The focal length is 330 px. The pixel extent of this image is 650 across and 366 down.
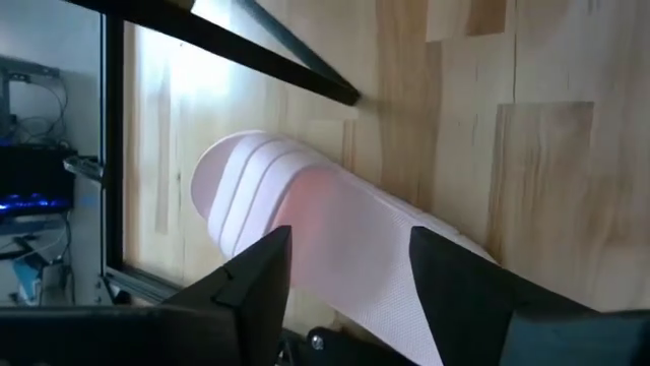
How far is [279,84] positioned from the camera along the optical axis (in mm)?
262

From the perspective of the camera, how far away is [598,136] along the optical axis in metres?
0.160

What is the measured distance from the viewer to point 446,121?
197mm

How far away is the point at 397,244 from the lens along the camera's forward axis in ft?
0.629

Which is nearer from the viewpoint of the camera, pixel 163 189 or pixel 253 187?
pixel 253 187

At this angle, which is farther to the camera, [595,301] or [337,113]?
[337,113]

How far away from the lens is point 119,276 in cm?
37.3

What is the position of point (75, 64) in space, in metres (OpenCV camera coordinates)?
(-1.817, -0.873, 2.346)

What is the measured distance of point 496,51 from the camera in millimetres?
181

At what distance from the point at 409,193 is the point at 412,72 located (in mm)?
76

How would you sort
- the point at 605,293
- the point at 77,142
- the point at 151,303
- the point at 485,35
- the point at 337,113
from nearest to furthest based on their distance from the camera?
the point at 605,293 < the point at 485,35 < the point at 337,113 < the point at 151,303 < the point at 77,142

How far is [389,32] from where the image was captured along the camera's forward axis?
0.699 ft

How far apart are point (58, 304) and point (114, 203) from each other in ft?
10.228

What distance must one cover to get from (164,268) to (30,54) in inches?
139.06

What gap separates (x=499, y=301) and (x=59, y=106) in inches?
128.74

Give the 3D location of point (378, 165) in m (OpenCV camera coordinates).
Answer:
(0.034, -0.014, 0.221)

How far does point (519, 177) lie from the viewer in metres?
0.178
